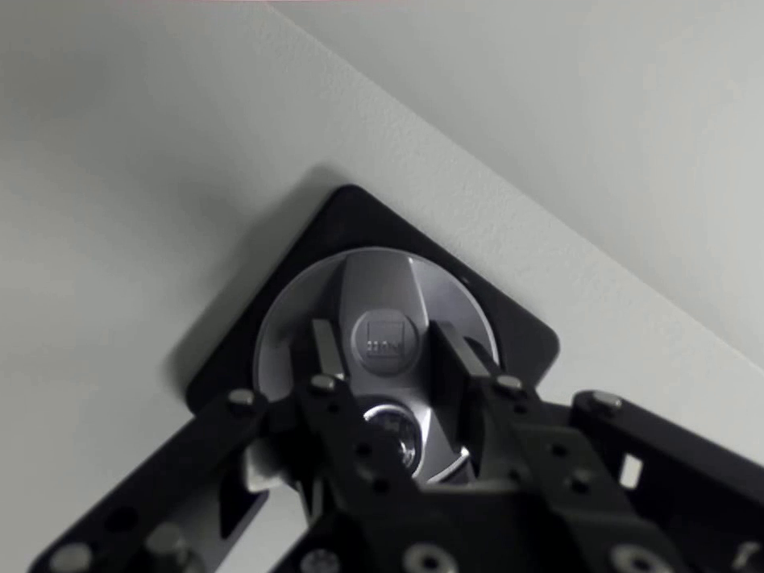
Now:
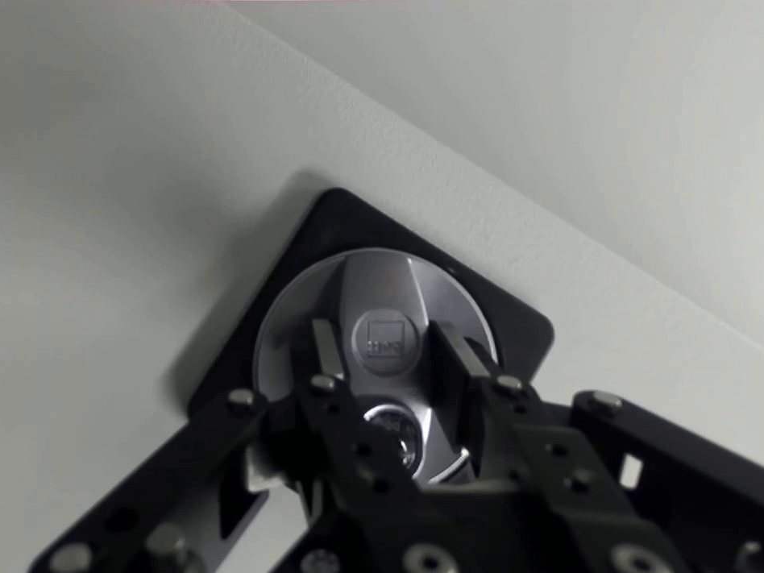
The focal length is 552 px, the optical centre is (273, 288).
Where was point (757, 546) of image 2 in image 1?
on the gripper
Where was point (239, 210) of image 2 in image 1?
[251, 206]
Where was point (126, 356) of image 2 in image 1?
[124, 347]
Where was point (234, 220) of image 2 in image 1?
[245, 215]
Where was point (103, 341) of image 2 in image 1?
[102, 330]
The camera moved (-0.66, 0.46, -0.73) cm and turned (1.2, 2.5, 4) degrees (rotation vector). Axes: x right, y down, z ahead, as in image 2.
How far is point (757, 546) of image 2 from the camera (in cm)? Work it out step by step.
Same point in image 1: it moves with the camera, so can't triangulate
Depth by eye ~ 8.9 cm
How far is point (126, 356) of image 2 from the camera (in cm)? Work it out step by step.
Same point in image 1: (124, 347)
Lens distortion: small
Corrected for the turn = (124, 347) rotated by (-1.2, -2.5, -4) degrees = (102, 371)
Disparity in x = 102 - 126 = -24 px
Pixels from centre = 102 - 273 = -171 px
Depth = (focal length * move right - pixels from centre * move ahead) / disparity = (552 * (-0.66) - (-171) * (-0.73)) / (-24) = (-364.32 - 124.83) / (-24) = -489.15 / (-24) = 20.4 cm
